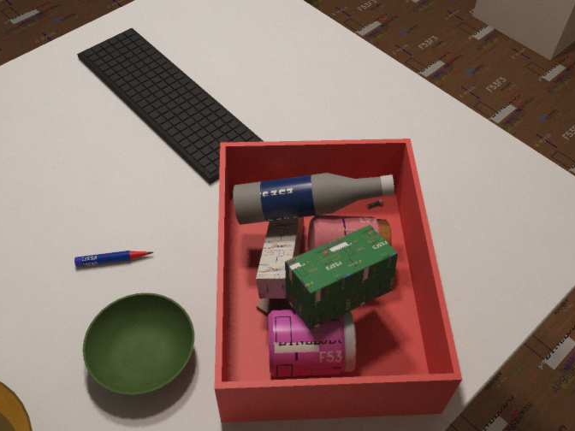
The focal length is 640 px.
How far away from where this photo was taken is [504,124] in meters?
2.517

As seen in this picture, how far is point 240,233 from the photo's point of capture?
1.047 meters

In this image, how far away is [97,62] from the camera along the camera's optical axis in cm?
126.8

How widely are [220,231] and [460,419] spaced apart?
1.217 metres

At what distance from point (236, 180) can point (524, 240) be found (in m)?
0.482

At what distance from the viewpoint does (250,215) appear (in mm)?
936

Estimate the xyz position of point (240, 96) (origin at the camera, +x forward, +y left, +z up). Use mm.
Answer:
(1243, 90, 230)

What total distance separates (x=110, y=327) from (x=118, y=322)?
1.3 centimetres

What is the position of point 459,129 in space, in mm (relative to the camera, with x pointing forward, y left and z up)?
(1199, -321, 160)

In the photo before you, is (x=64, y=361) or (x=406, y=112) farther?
(x=406, y=112)

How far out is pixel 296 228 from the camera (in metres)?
0.975

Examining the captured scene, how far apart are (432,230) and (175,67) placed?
0.594 m

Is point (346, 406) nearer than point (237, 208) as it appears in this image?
Yes

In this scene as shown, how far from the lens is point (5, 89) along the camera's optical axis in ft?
4.078

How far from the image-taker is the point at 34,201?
108.3cm

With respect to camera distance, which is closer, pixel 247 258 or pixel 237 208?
pixel 237 208

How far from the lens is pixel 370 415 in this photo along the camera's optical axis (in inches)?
34.19
